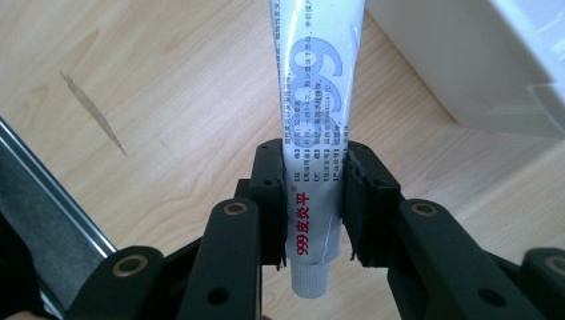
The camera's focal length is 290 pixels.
### How far apart, point to point, are the white ointment tube located at (317, 134) and the spot at pixel (483, 168)? A rough figure will do.
21 centimetres

### Estimate depth: the white ointment tube located at (317, 134). A rough figure will do.
9 centimetres

### From the camera's point of view, is the spot at pixel (123, 63) more than 10 centimetres away? Answer yes or no.
yes

### Q: distance between the spot at pixel (397, 26) and the spot at pixel (308, 144)? A rough figure will do.
15 centimetres

### What's the spatial distance between the spot at pixel (123, 63) and the spot at pixel (389, 67)? A rough figure will do.
22 centimetres

